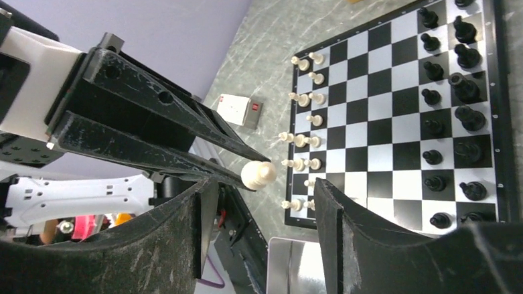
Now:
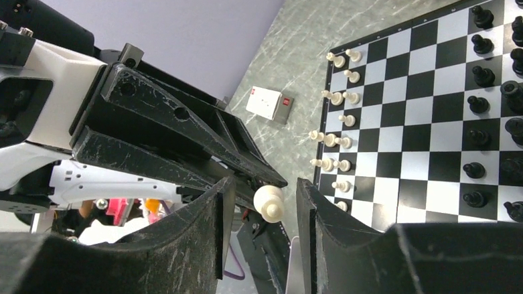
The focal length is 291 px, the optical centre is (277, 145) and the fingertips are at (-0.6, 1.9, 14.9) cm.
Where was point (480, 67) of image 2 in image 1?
[430, 62]
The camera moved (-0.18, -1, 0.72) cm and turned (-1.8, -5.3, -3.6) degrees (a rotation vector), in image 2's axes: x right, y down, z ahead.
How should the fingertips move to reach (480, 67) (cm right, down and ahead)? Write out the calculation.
Same point in image 1: (430, 62)
Lens distortion: small
Corrected for the turn = (430, 62) rotated by (1.8, 5.3, 3.6) degrees = (474, 58)
Shift in y = 58 - 67 = -9 px, too small to triangulate
Depth ≈ 28.1 cm
Right of the camera ≈ 19.9 cm
Down from the camera ≈ -7.6 cm
Offset = (right, down, depth) - fingertips = (19.9, -7.6, 28.1) - (-0.6, 1.9, 14.9) = (20.5, -9.5, 13.2) cm
Would closing now pinch that exact spot? no
